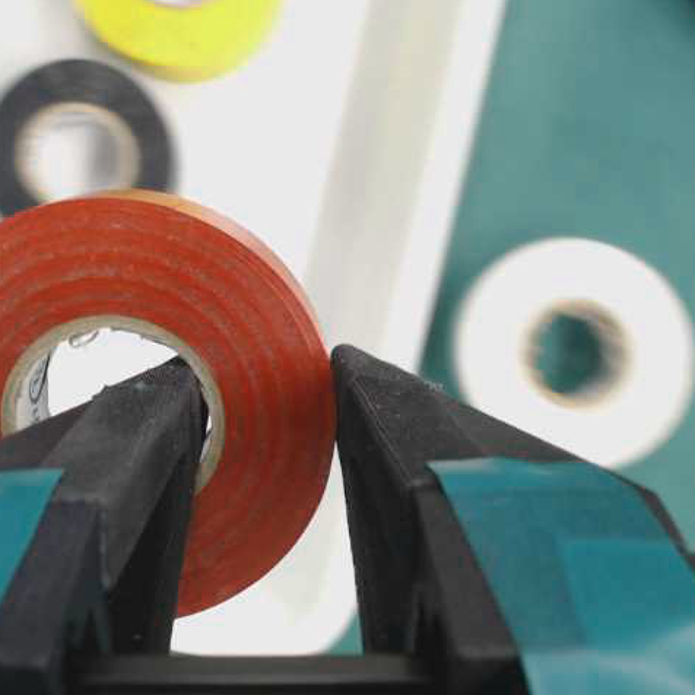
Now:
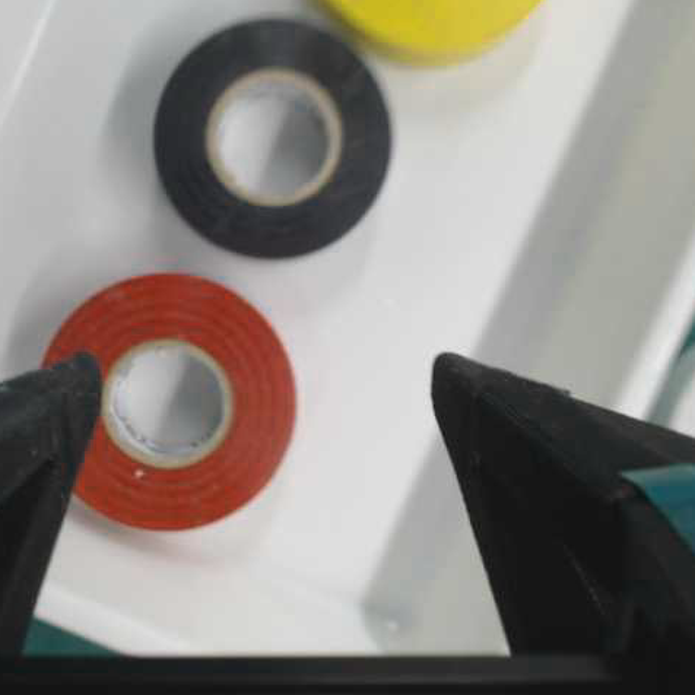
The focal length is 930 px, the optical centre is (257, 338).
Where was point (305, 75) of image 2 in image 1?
[91, 102]
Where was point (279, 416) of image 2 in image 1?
hidden
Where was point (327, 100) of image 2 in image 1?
[112, 119]
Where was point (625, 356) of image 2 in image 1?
[391, 293]
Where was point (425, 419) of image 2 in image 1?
hidden
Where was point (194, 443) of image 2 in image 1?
hidden
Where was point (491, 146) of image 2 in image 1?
[271, 137]
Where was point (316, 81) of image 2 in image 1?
[100, 105]
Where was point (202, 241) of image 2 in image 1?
hidden
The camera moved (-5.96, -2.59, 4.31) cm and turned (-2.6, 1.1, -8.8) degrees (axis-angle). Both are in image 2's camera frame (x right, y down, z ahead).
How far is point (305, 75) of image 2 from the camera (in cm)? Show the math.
Same point in image 1: (91, 102)
Lens distortion: small
Without the rotation = (91, 102) rotated by (2.6, -1.1, 8.8) degrees = (112, 31)
Disparity in x = 112 - 305 = -193 px
Pixels from centre = 112 - 257 = -145 px
Depth = (focal length * move right - pixels from centre * move ahead) / disparity = (930 * (-5.96) - (-145) * 4.31) / (-193) = (-5542.8 - (-624.95)) / (-193) = -4917.85 / (-193) = 25.5 cm
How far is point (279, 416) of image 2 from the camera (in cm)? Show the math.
Same point in image 1: hidden, so can't triangulate
Depth: about 26.3 cm
